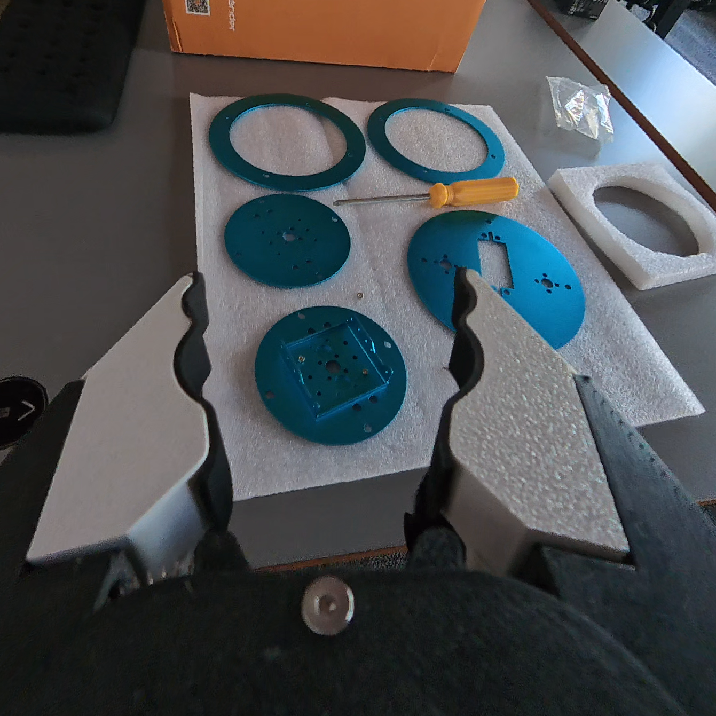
the table at (55, 236) depth from viewpoint	23.9 cm
range the table at (55, 236) to the surface at (262, 268)	12.4 cm
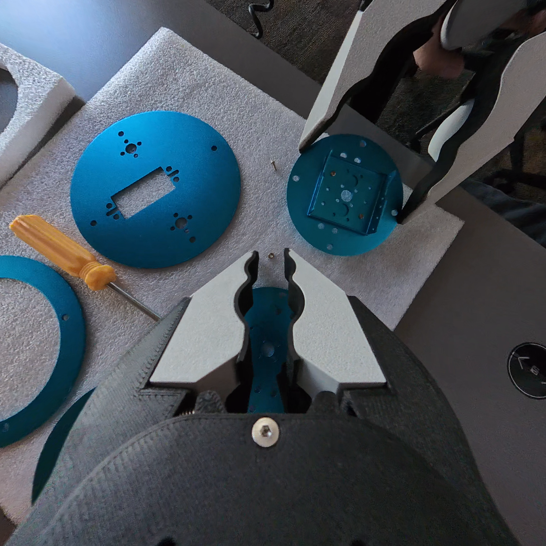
the little screw at (273, 164) depth from viewpoint	16.6 cm
range the little screw at (273, 164) to the surface at (25, 37)	23.7 cm
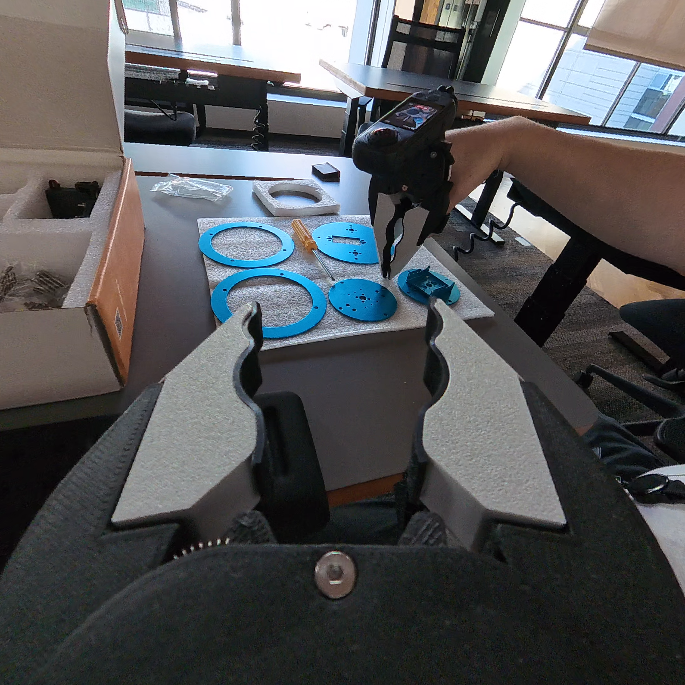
the small black block at (325, 171) depth from viewpoint	68.8 cm
range the surface at (142, 21) to the plastic bag at (190, 188)	182.6 cm
